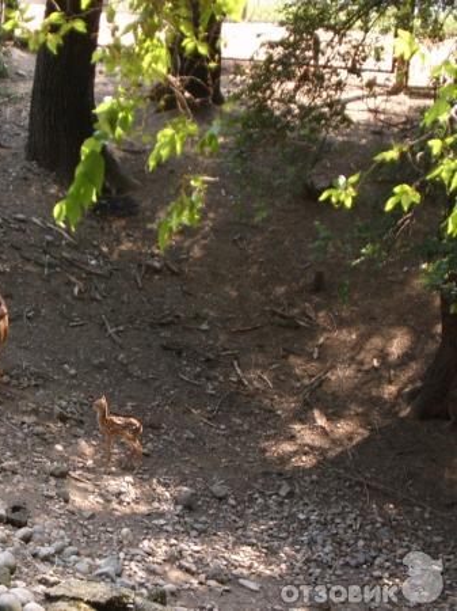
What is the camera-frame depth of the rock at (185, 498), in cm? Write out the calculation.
Edges: (185, 487), (185, 509)
Actual size parallel to the image plane ≈ 17.7 cm
Size in pixels = 509 - 487 = 22 px
Focal length ≈ 2490 px
Distance from the camera = focal length * actual size / size in pixels = 2490 * 17.7 / 22 = 2003.3 cm
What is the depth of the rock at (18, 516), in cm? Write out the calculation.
Edges: (17, 501), (17, 528)
Actual size parallel to the image plane ≈ 18.2 cm
Size in pixels = 528 - 501 = 27 px
Distance from the camera = focal length * actual size / size in pixels = 2490 * 18.2 / 27 = 1678.4 cm
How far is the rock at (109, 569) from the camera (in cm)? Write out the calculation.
Edges: (93, 571), (122, 571)
Actual size parallel to the image plane ≈ 19.1 cm
Size in pixels = 122 - 93 = 29 px
Distance from the camera = focal length * actual size / size in pixels = 2490 * 19.1 / 29 = 1640.0 cm
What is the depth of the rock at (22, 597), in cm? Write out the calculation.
Edges: (9, 590), (34, 601)
Actual size parallel to the image plane ≈ 16.1 cm
Size in pixels = sqrt((34 - 9)^2 + (601 - 590)^2) = 27 px
Distance from the camera = focal length * actual size / size in pixels = 2490 * 16.1 / 27 = 1484.8 cm
